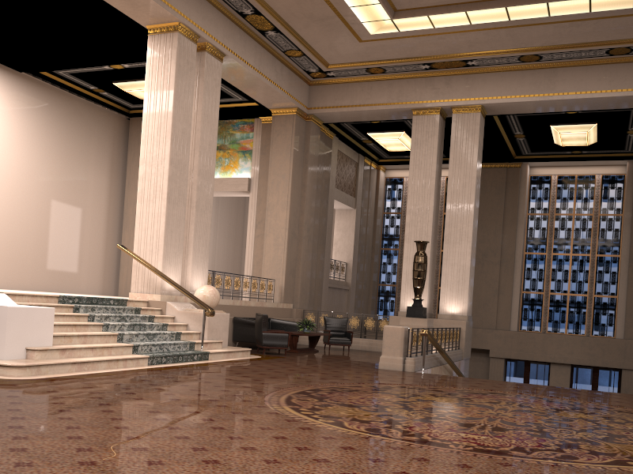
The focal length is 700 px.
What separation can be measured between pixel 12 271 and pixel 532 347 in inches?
629

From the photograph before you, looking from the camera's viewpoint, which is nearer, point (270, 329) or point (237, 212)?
point (270, 329)

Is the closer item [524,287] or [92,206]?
[92,206]

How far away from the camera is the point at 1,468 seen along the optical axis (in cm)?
387

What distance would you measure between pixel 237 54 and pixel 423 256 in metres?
6.25

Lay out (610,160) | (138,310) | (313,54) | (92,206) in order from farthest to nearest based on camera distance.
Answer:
(610,160)
(92,206)
(313,54)
(138,310)

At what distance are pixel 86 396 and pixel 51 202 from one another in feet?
41.7

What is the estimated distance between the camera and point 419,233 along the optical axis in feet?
59.6

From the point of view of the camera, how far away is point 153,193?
1359 cm

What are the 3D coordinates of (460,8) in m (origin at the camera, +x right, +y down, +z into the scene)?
(2.92, -4.65, 14.93)

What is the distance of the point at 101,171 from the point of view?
20213 mm

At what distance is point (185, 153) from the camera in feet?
46.1

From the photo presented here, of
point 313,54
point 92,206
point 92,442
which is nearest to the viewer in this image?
point 92,442

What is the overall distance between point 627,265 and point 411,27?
11589mm

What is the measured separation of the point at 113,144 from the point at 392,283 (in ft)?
36.5

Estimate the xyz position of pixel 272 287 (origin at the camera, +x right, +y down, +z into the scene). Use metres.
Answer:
(-1.16, 1.35, 18.38)

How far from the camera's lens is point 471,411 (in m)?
7.81

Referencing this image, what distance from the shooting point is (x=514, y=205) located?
24.0 meters

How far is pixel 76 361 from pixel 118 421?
3.52 metres

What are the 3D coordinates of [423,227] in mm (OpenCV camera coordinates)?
(2745, -238, 18136)

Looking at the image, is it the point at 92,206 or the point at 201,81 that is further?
the point at 92,206

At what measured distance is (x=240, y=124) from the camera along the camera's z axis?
20.6 m

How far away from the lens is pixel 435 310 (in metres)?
25.1
